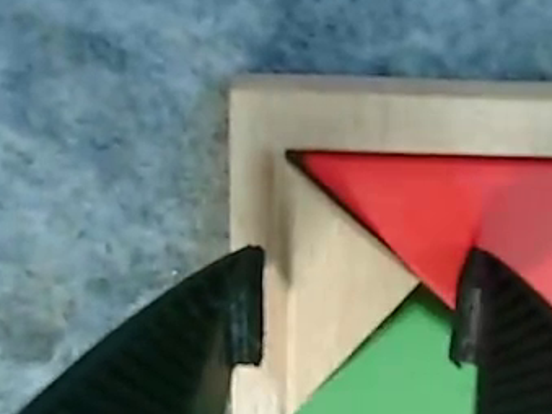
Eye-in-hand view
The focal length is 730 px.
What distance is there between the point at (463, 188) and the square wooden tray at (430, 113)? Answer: Approximately 0.014 metres
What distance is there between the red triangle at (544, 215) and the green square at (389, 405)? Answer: Approximately 0.046 metres
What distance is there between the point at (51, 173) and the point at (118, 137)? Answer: Approximately 0.014 metres
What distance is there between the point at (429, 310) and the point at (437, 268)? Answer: Approximately 0.008 metres
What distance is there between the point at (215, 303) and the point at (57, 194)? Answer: Approximately 0.042 metres
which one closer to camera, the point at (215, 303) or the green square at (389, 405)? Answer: The point at (215, 303)
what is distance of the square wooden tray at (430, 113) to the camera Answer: Approximately 0.114 metres
